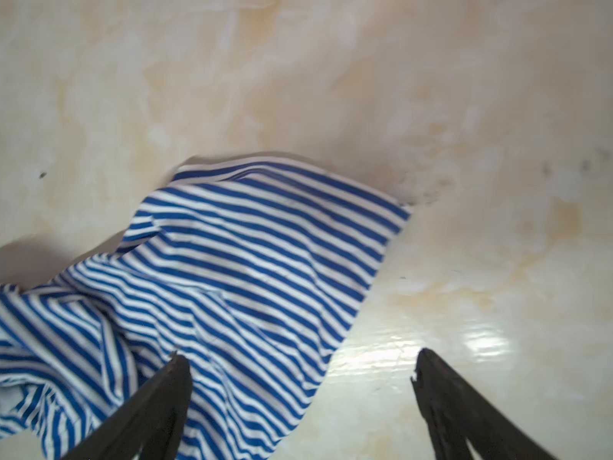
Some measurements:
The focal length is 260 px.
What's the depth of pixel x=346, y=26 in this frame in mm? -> 147 millimetres
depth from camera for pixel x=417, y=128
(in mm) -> 143 millimetres
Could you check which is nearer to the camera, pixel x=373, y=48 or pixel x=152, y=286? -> Pixel x=373, y=48
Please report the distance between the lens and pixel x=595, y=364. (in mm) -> 132 millimetres
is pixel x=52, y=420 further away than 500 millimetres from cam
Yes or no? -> No
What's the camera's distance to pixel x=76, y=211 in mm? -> 225 millimetres
